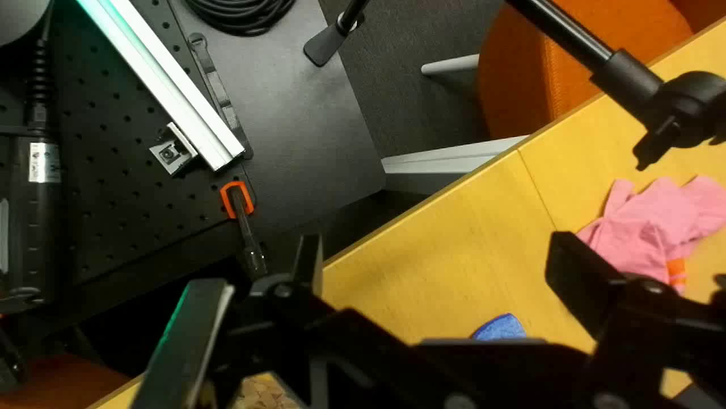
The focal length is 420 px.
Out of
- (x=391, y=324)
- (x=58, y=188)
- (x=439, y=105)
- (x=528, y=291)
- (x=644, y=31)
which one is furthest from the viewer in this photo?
(x=439, y=105)

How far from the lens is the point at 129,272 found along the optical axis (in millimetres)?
475

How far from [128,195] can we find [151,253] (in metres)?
0.07

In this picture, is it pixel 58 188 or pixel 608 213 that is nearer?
pixel 58 188

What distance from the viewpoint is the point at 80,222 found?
1.495 feet

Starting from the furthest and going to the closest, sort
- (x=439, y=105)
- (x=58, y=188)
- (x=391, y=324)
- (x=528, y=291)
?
(x=439, y=105)
(x=528, y=291)
(x=391, y=324)
(x=58, y=188)

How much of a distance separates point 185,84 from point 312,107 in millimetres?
144

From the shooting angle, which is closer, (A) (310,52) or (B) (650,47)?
(A) (310,52)

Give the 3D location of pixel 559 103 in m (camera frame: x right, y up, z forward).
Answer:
(0.389, 0.200, 0.823)

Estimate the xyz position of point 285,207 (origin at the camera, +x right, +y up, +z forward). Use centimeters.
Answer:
(-9.4, -0.3, 50.7)

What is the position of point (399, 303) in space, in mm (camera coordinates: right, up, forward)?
(47, -126, 532)

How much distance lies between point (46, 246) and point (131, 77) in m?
0.19

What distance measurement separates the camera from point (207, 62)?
46.9 centimetres

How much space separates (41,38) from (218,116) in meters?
0.18

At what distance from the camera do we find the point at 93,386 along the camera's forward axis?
687 millimetres

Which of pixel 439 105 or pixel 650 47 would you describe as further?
pixel 439 105

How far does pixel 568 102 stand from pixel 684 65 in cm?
22.9

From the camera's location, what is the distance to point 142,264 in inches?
18.79

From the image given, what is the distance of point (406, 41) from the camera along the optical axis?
52.78 inches

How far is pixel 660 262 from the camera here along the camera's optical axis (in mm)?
575

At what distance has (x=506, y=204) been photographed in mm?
558

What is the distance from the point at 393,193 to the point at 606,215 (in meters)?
0.83

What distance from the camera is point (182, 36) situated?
0.46 m
